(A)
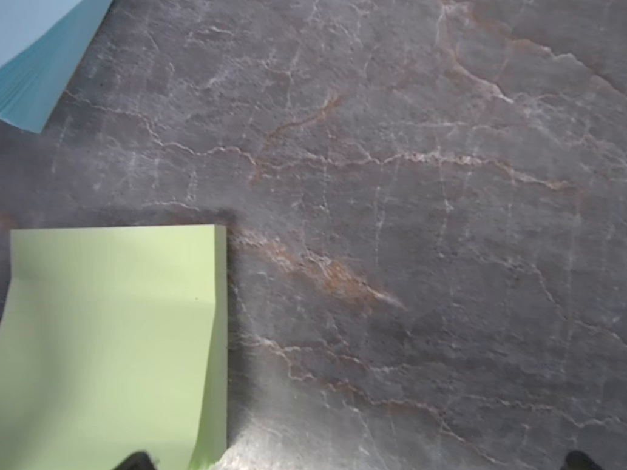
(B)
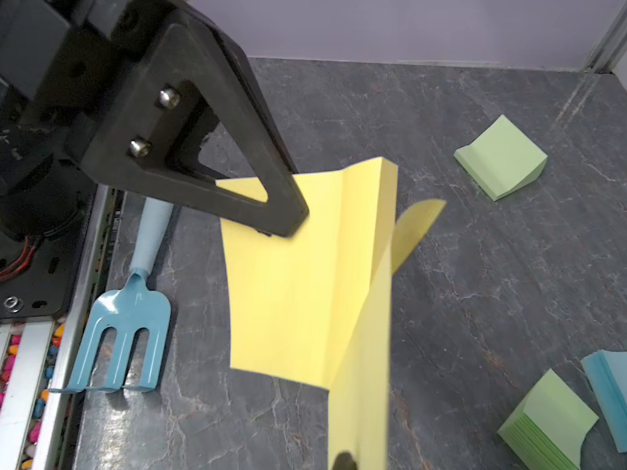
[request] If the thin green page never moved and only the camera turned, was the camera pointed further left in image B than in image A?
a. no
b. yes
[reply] b
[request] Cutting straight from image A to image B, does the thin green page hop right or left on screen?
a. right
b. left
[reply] a
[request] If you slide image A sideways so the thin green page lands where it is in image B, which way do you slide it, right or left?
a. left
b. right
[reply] b
